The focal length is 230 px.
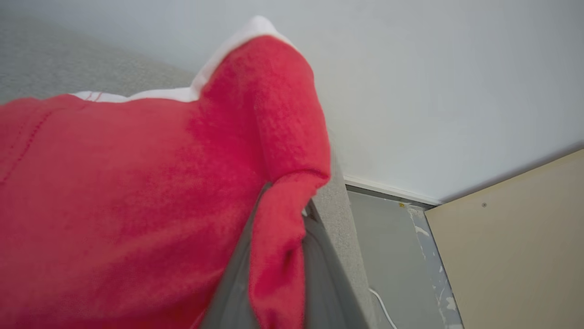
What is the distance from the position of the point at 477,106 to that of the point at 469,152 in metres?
0.145

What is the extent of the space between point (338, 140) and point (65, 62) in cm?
40.1

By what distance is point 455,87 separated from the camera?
37.3cm

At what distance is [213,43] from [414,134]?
0.400m

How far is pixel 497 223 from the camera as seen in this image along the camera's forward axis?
66.6cm

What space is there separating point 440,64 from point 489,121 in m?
0.203

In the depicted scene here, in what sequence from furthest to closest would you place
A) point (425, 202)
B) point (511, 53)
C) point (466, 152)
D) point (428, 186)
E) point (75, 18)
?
point (425, 202) → point (428, 186) → point (466, 152) → point (511, 53) → point (75, 18)

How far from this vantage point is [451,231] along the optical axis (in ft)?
2.565

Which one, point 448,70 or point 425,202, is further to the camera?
point 425,202

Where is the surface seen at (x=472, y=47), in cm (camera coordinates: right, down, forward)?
(26.7, -19.6, 31.9)

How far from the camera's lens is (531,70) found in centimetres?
35.0

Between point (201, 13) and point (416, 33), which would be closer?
point (201, 13)

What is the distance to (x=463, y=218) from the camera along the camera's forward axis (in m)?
0.759

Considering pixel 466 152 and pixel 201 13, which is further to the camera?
pixel 466 152

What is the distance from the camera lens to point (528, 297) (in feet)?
1.796

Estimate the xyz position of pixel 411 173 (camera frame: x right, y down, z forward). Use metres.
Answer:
(0.307, -0.018, 0.571)

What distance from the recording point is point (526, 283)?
564 millimetres

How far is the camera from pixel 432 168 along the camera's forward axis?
55.6 cm

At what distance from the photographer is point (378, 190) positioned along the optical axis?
0.636 meters

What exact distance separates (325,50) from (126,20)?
0.846ft

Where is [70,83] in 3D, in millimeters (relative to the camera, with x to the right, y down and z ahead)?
(-167, -73, 162)

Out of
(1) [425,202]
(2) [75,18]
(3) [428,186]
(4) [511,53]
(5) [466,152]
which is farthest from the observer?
(1) [425,202]

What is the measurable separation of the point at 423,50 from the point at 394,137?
174 millimetres
